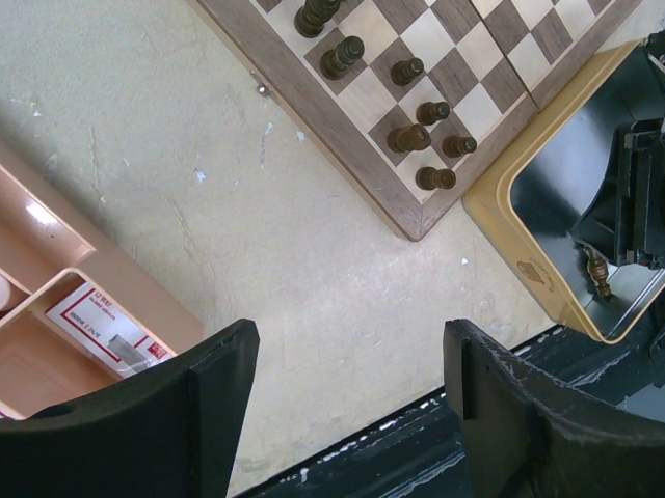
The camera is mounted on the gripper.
1. Can you tell how far the spot at pixel (631, 356) is from the camera? (in centimeters)
Measured from the camera, the spot at pixel (631, 356) is 42.1 centimetres away.
2. How far back from the lens is the spot at pixel (367, 392)? (in centimeters)
Seen from the camera, the spot at pixel (367, 392) lies at a depth of 35.4 centimetres.
3. Depth reading at the spot at pixel (474, 153)? (in centimeters)
In this image, the depth of the spot at pixel (474, 153) is roughly 31.8 centimetres.
4. If you stretched a string from the spot at pixel (474, 153) straight to the spot at pixel (157, 19), how long would it be? (in centimeters)
The spot at pixel (474, 153) and the spot at pixel (157, 19) are 22.2 centimetres apart.
5. Let me know the depth of the spot at pixel (61, 67). (in centimeters)
The distance between the camera and the spot at pixel (61, 67) comes out to 26.9 centimetres.
